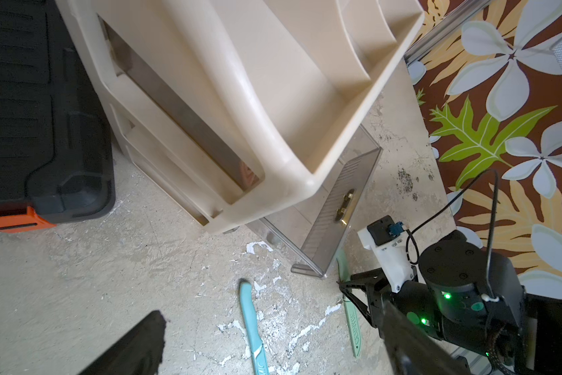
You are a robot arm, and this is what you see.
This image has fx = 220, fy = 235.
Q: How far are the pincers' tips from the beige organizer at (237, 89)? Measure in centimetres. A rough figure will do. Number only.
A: 9
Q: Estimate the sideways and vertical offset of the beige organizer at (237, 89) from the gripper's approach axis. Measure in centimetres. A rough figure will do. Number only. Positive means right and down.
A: -1, -8
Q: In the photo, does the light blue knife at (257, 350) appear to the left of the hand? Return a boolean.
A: True
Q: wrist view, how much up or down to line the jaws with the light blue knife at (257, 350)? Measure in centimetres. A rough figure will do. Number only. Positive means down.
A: +23
